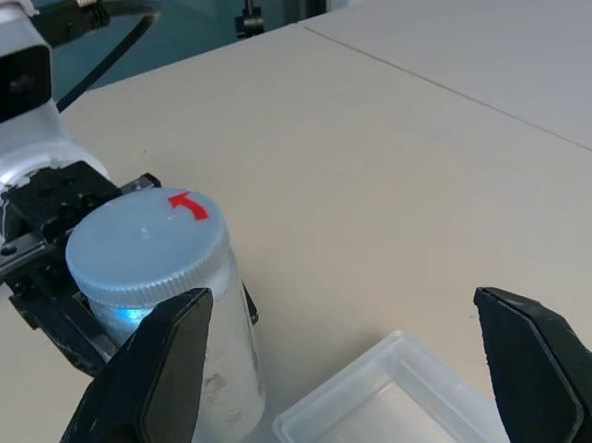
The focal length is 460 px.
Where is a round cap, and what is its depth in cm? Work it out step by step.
Location: (155, 243)
Edge pixels: (72, 274), (223, 219)
Apparent size = sqrt((223 - 72)**2 + (274 - 219)**2) = 161 px
True size ~ 4.8 cm
Distance from the camera = focal length * true size / apparent size = 460 * 4.8 / 161 = 13.7 cm
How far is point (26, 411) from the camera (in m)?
0.324
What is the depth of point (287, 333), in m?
0.358
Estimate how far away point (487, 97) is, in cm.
59.9
